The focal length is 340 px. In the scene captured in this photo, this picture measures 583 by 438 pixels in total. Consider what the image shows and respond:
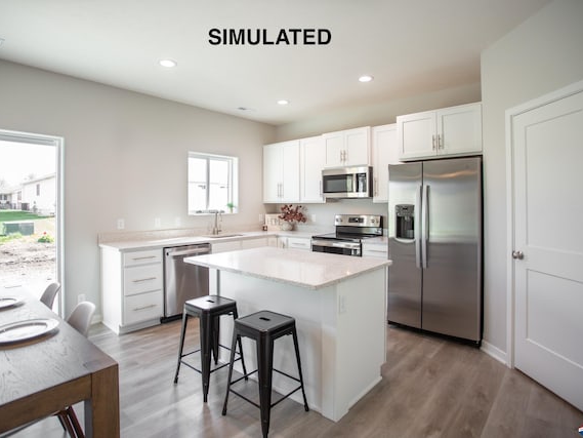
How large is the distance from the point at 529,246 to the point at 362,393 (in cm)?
168

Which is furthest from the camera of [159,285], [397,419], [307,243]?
[307,243]

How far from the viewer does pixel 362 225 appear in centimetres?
474

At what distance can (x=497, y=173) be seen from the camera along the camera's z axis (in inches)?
115

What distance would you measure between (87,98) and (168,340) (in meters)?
2.68

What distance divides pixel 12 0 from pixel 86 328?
2.20m

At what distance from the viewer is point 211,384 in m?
2.51

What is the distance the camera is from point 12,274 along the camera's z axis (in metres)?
3.35

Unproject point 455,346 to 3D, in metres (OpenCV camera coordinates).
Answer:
(1.55, 1.20, 3.20)

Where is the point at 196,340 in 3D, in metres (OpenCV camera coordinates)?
(-0.93, 1.18, 3.33)

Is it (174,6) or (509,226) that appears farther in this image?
(509,226)

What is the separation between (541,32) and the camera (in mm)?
2421

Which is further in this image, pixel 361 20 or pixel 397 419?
pixel 361 20

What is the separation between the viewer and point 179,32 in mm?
2662

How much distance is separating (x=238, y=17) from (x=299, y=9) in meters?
0.46

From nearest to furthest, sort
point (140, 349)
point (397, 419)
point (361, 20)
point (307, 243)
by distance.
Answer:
1. point (397, 419)
2. point (361, 20)
3. point (140, 349)
4. point (307, 243)

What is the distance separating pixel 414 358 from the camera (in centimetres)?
293

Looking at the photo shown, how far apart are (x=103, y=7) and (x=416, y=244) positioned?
10.7 feet

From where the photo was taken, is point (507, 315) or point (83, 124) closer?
point (507, 315)

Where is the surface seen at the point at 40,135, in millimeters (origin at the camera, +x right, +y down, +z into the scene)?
(-2483, -821, 3365)

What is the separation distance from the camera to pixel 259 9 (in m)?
2.38

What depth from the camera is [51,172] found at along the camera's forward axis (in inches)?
139

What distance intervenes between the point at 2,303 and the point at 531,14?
3965mm
